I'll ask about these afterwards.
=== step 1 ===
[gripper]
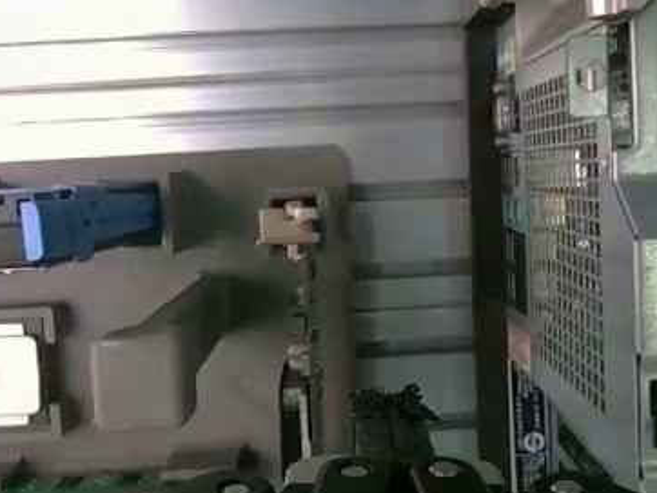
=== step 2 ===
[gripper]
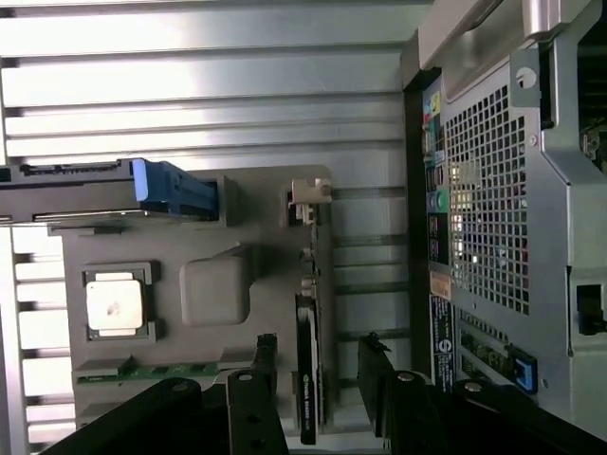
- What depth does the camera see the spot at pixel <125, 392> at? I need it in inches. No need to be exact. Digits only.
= 12
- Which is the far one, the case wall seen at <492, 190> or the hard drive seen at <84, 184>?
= case wall
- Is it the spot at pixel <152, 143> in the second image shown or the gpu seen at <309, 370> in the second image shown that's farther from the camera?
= spot at pixel <152, 143> in the second image shown
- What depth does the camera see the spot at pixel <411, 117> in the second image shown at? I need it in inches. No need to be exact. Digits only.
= 11
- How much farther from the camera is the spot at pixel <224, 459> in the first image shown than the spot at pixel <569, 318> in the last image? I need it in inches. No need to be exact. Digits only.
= 8
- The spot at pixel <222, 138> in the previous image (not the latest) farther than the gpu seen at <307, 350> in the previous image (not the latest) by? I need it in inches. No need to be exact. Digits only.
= 3
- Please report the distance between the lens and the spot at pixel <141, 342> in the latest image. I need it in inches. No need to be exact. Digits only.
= 11
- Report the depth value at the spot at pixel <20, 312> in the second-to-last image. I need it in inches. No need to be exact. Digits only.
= 14
